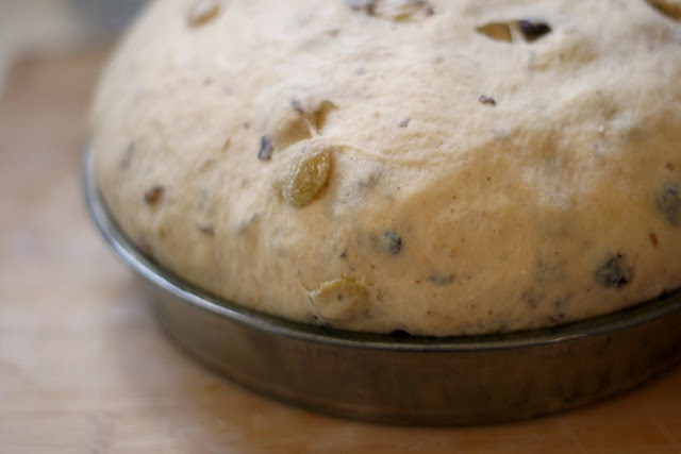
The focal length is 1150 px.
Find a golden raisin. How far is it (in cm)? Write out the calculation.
Position in the image: (304, 173)
Edge pixels: (286, 201), (325, 143)
Apparent size = sqrt((325 - 286)**2 + (201 - 143)**2) = 70 px
Real size ~ 1.5 cm
Depth = focal length * real size / apparent size = 1150 * 1.5 / 70 = 24.6 cm
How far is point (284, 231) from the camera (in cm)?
24.9
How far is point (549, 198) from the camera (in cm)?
23.9
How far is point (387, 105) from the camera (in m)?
0.25
